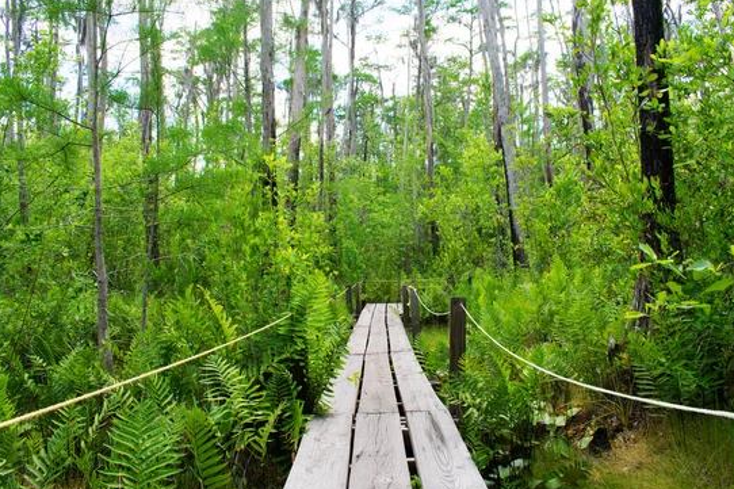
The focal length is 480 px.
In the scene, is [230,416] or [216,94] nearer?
[230,416]

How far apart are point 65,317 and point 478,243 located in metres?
8.89

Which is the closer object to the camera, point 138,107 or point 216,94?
point 138,107

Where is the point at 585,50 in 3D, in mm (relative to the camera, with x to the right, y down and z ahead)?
(1883, -1667, 4089)

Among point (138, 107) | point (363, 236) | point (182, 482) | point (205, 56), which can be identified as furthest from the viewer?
point (363, 236)

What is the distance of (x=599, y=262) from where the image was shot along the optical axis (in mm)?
5362

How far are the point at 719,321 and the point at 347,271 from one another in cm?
1188

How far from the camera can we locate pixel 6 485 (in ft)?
8.30

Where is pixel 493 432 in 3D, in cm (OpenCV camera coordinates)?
(93, 138, 355)

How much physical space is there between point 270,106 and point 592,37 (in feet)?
21.3

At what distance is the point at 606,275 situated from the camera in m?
5.73

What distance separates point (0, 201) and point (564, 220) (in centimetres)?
841

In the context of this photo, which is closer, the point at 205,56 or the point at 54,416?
the point at 54,416

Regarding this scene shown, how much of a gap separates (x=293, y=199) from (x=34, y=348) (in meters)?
3.91

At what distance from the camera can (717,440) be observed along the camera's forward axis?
2.90m

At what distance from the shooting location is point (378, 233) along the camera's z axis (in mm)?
17383

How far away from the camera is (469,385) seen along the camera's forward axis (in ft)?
12.6

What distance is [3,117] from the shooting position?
18.7 ft

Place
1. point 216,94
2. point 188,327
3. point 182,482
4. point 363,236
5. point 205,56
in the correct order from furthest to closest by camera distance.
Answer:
1. point 216,94
2. point 363,236
3. point 205,56
4. point 188,327
5. point 182,482

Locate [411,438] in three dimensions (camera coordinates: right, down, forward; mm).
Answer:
(279, 1225, 3065)

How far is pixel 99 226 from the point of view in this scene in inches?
166

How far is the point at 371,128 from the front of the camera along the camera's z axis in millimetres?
32513

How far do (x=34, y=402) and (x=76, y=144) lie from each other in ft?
7.53
